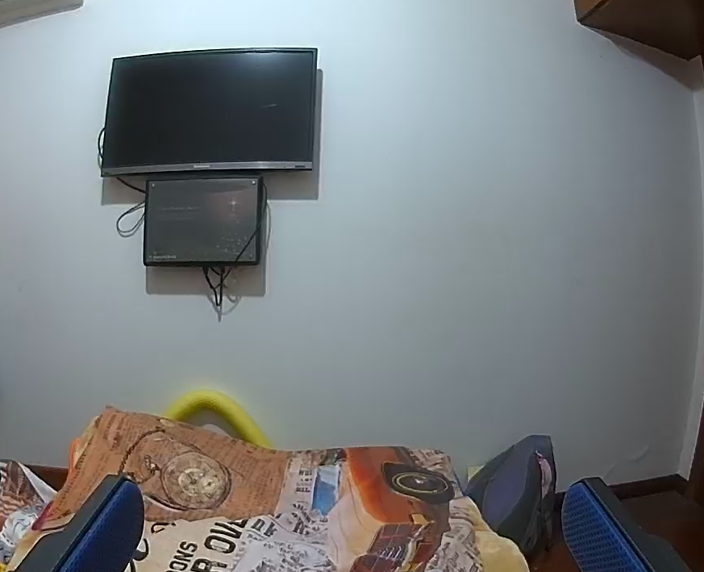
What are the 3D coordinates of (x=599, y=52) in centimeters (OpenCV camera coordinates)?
(103.5, -101.7, 175.9)

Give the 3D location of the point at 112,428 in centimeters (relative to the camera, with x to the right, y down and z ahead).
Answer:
(-47.1, 27.0, 86.8)

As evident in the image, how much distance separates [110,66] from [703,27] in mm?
2331

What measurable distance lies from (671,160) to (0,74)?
2814mm

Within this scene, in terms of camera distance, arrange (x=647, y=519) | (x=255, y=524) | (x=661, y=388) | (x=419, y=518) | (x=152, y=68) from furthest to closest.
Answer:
(x=661, y=388) → (x=647, y=519) → (x=152, y=68) → (x=419, y=518) → (x=255, y=524)

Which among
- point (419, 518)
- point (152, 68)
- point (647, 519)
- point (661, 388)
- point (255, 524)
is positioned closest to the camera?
point (255, 524)

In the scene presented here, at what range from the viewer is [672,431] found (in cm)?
185.3

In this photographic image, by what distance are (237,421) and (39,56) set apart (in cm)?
162.7

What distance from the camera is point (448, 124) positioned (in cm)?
169.8

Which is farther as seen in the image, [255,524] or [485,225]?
[485,225]

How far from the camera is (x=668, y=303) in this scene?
1.819m

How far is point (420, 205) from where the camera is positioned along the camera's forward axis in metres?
1.694

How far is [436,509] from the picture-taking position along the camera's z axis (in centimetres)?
81.0

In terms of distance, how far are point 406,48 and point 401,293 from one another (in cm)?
90.2

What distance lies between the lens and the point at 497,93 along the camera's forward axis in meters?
1.714

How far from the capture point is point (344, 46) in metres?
1.656

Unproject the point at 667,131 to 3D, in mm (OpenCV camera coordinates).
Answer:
(1373, -720, 1802)

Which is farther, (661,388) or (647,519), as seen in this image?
(661,388)

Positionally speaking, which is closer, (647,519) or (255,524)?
(255,524)

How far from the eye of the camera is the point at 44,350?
1.567 meters

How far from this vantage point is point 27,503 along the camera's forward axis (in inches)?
36.08

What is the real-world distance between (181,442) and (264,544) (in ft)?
1.216

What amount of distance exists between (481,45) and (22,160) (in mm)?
1771
